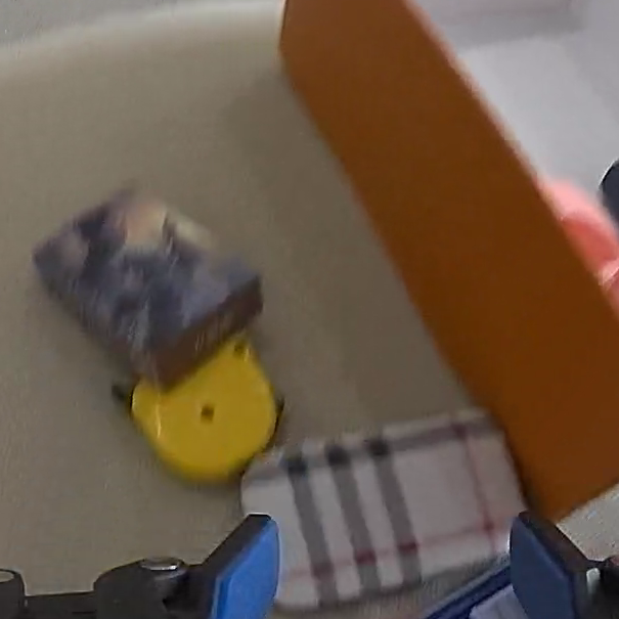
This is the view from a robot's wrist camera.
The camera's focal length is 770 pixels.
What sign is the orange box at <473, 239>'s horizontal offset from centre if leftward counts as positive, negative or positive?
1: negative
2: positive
1
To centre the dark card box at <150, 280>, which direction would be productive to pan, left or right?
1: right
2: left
2
